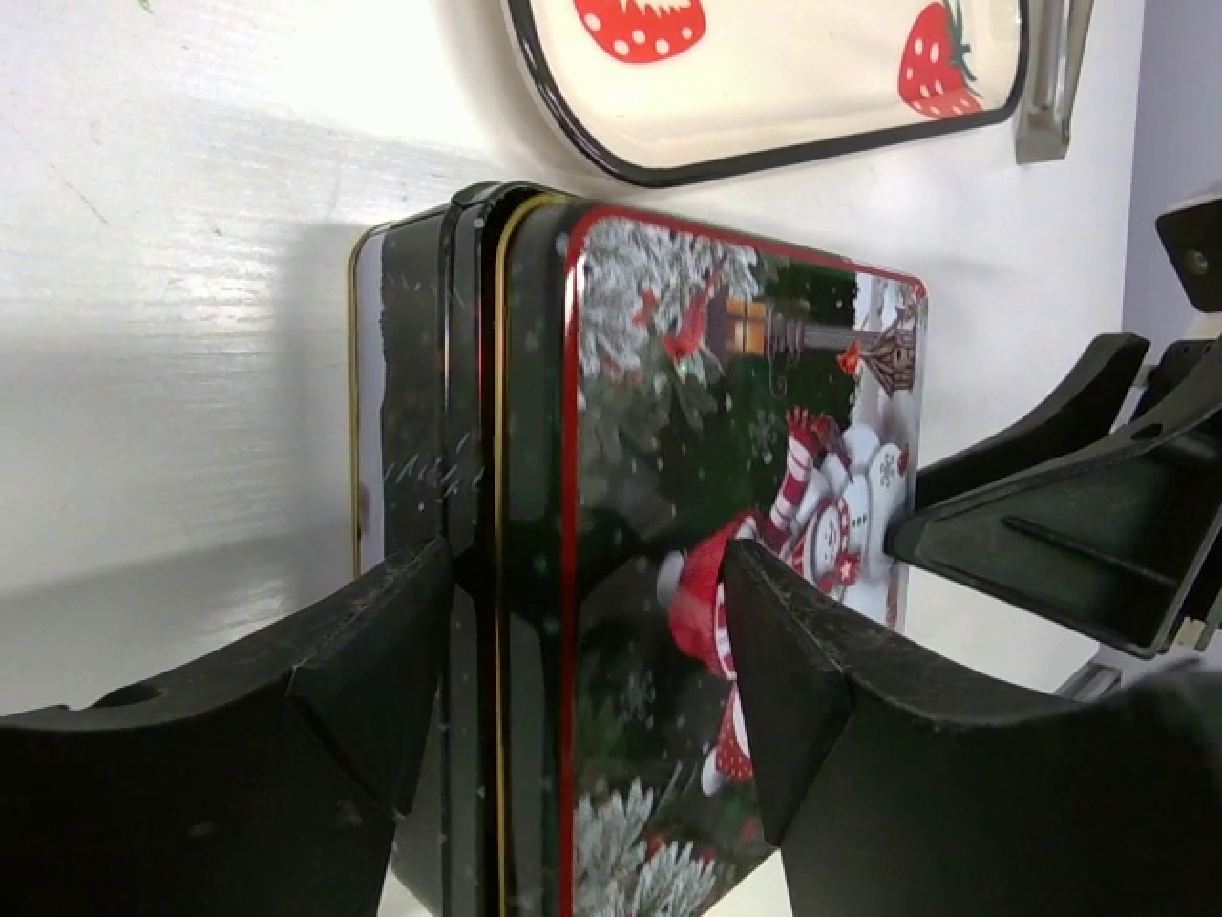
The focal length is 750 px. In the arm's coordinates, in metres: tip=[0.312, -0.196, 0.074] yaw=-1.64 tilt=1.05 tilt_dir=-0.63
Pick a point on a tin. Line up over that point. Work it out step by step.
Tin: at (608, 390)
Where the gripper would land: (587, 550)
Offset right in the picture ≈ -0.002 m
Offset up in the picture ≈ 0.031 m
Picture right, in the arm's axes = (cos(yaw), sin(yaw)) = (cos(-1.64), sin(-1.64)) = (-0.069, -0.998)
Picture up, in the arm's axes = (-sin(yaw), cos(yaw)) = (0.998, -0.069)
Move = offset right · picture right + offset up · picture up = -0.002 · (-0.069, -0.998) + 0.031 · (0.998, -0.069) = (0.031, 0.000) m
Goal = tip + move = (0.312, -0.196) + (0.031, 0.000) = (0.343, -0.196) m
Distance to move = √(0.031² + 0.000²) = 0.031 m
Lined up already (within 0.02 m)? 0.031 ≥ 0.02, so no
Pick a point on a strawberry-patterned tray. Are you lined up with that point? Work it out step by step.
Strawberry-patterned tray: at (673, 90)
Where the gripper would land: (587, 550)
Offset right in the picture ≈ 0.085 m
Offset up in the picture ≈ 0.132 m
Picture right, in the arm's axes = (cos(yaw), sin(yaw)) = (cos(-1.64), sin(-1.64)) = (-0.069, -0.998)
Picture up, in the arm's axes = (-sin(yaw), cos(yaw)) = (0.998, -0.069)
Move = offset right · picture right + offset up · picture up = 0.085 · (-0.069, -0.998) + 0.132 · (0.998, -0.069) = (0.126, -0.094) m
Goal = tip + move = (0.312, -0.196) + (0.126, -0.094) = (0.438, -0.290) m
Distance to move = √(0.126² + (-0.094)²) = 0.157 m
Lined up (within 0.02 m)? 0.157 ≥ 0.02, so no
